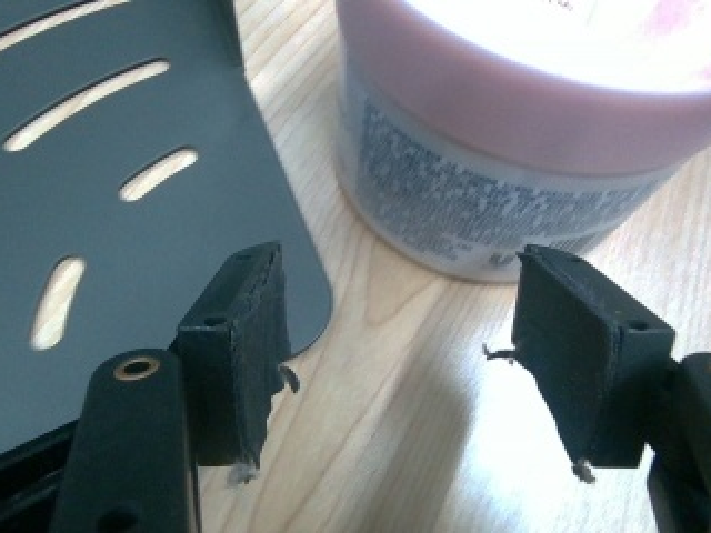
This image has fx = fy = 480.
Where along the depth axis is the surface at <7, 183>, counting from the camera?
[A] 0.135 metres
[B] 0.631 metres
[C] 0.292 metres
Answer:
A
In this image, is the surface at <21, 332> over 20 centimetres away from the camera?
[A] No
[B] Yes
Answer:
A
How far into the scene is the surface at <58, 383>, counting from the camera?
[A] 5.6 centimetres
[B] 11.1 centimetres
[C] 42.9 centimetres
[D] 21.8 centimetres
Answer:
B
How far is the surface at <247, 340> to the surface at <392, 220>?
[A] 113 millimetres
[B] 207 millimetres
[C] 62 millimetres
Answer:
C
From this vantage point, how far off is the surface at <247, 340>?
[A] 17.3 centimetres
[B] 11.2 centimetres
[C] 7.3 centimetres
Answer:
C
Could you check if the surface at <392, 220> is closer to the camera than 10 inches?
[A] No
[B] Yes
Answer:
B
